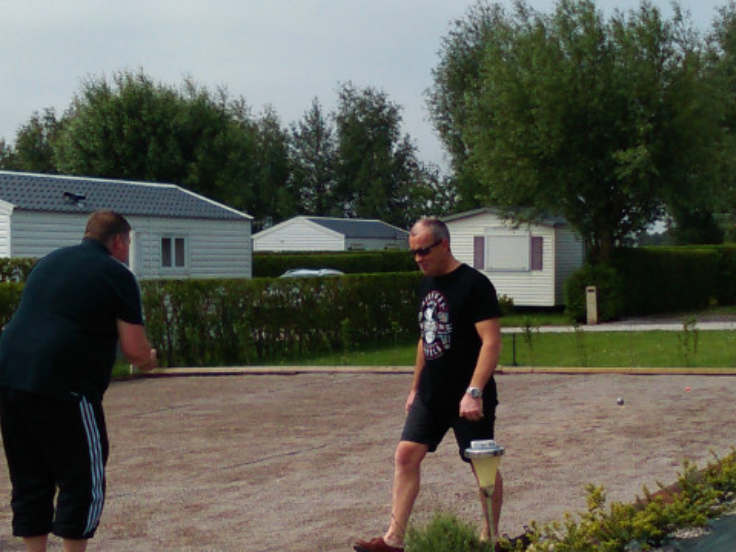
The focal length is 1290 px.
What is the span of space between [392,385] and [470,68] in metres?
43.2

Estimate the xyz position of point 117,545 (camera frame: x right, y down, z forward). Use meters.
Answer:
(-1.29, 1.39, 6.77)

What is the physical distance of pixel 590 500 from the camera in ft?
20.6

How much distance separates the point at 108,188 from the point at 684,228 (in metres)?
29.9

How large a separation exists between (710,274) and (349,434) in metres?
30.1

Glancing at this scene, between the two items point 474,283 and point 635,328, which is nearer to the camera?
point 474,283

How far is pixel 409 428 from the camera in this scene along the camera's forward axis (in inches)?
234

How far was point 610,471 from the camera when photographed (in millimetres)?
8809

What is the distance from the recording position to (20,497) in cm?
557

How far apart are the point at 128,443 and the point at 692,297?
1145 inches

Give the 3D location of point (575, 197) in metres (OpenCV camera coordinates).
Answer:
(5.14, -1.94, 31.68)

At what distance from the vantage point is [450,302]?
19.2 feet

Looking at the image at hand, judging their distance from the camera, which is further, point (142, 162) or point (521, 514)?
point (142, 162)

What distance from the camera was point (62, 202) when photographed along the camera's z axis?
29.3 m

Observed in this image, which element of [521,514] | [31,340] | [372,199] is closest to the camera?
[31,340]

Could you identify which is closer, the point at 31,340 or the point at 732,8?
the point at 31,340

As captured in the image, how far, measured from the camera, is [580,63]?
102 feet

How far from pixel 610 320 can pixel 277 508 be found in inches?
938

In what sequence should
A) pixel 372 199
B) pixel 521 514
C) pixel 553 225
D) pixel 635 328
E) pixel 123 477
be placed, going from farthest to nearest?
pixel 372 199
pixel 553 225
pixel 635 328
pixel 123 477
pixel 521 514

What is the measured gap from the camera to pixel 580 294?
30.6 m

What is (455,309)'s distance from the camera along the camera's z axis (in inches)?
230

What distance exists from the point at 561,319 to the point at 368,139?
40.7 m

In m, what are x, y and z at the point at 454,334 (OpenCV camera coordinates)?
(0.39, 0.27, 5.85)
